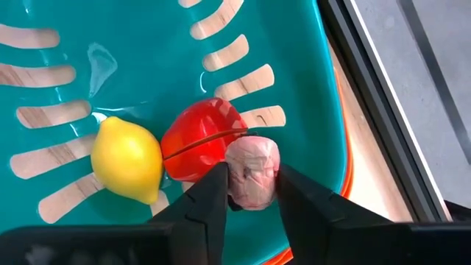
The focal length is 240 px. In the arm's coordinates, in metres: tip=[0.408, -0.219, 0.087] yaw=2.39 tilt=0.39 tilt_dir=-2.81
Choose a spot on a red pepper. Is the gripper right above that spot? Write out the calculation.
Red pepper: pixel (200, 138)
Spot straight below the gripper: (257, 172)
Offset right in the picture: about -0.023 m
Offset up in the picture: about 0.014 m
Picture right, in the arm's axes = (cos(yaw), sin(yaw)) = (cos(2.39), sin(2.39)) = (-0.731, 0.683)
Picture up, in the arm's axes = (-sin(yaw), cos(yaw)) = (-0.683, -0.731)
Move = offset right * picture right + offset up * picture up = -0.023 * (-0.731, 0.683) + 0.014 * (-0.683, -0.731) = (0.007, -0.026) m
Goal = tip + move = (0.408, -0.219) + (0.007, -0.026) = (0.415, -0.245) m
Distance to move = sqrt(0.007^2 + (-0.026)^2) = 0.027 m
Lined up (within 0.02 m)? 0.027 >= 0.02, so no
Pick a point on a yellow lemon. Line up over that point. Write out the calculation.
Yellow lemon: pixel (126, 159)
Spot straight below the gripper: (257, 172)
Offset right in the picture: about -0.068 m
Offset up in the picture: about 0.001 m
Picture right, in the arm's axes = (cos(yaw), sin(yaw)) = (cos(2.39), sin(2.39)) = (-0.731, 0.683)
Picture up, in the arm's axes = (-sin(yaw), cos(yaw)) = (-0.683, -0.731)
Move = offset right * picture right + offset up * picture up = -0.068 * (-0.731, 0.683) + 0.001 * (-0.683, -0.731) = (0.049, -0.047) m
Goal = tip + move = (0.408, -0.219) + (0.049, -0.047) = (0.457, -0.266) m
Distance to move = sqrt(0.049^2 + (-0.047)^2) = 0.068 m
Lined up already (within 0.02 m)? 0.068 >= 0.02, so no
